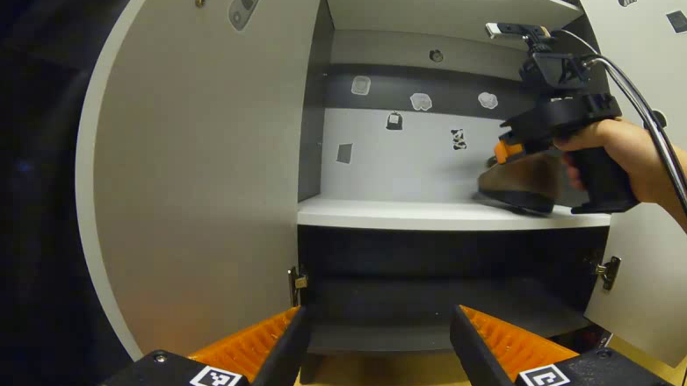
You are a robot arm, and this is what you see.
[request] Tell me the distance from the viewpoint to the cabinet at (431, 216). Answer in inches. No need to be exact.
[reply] 13 inches
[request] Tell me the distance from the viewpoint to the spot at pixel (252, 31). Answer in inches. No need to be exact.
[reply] 6 inches
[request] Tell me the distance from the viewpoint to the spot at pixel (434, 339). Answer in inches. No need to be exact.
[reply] 12 inches
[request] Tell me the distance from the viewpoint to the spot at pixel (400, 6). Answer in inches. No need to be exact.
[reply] 17 inches
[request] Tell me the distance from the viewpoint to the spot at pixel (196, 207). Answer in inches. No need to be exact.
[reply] 5 inches
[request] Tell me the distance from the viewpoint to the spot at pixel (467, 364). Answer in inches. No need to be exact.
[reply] 4 inches
